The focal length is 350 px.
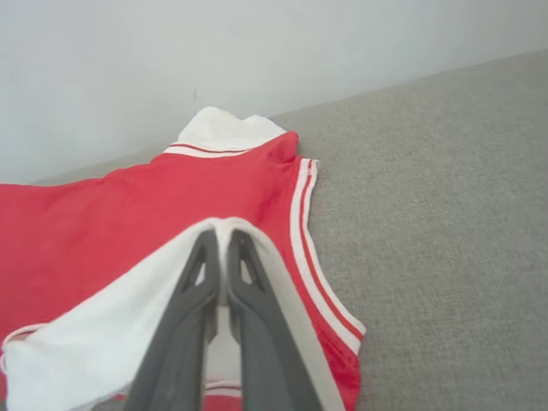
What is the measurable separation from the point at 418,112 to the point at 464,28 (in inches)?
9.59

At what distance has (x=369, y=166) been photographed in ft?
0.958

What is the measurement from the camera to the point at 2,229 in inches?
14.11

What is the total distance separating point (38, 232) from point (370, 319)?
1.092 feet

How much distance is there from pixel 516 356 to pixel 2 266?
16.07 inches

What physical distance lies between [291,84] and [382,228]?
0.362 meters

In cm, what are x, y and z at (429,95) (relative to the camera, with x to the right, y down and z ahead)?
(15.1, -10.7, 36.2)

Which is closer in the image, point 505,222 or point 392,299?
point 392,299

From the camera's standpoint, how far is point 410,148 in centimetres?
29.7

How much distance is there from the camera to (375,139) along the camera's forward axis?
0.322 m

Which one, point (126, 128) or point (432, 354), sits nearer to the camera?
point (432, 354)

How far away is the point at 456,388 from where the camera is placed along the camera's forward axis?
16.4 centimetres

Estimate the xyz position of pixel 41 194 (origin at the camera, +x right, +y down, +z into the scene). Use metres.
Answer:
(-0.278, -0.014, 0.390)

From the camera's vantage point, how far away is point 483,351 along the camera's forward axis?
0.173m

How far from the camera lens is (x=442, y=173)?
268 mm

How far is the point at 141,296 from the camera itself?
0.122 m

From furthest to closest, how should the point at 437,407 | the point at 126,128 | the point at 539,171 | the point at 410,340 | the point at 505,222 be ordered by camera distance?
the point at 126,128 → the point at 539,171 → the point at 505,222 → the point at 410,340 → the point at 437,407

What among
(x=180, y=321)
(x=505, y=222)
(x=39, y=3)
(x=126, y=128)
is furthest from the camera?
(x=126, y=128)

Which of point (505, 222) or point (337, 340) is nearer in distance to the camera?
point (337, 340)

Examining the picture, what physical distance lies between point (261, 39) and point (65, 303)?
424 mm

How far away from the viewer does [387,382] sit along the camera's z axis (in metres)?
0.172

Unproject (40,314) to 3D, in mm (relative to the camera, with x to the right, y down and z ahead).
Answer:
(-186, 87, 252)

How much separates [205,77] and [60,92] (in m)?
0.246
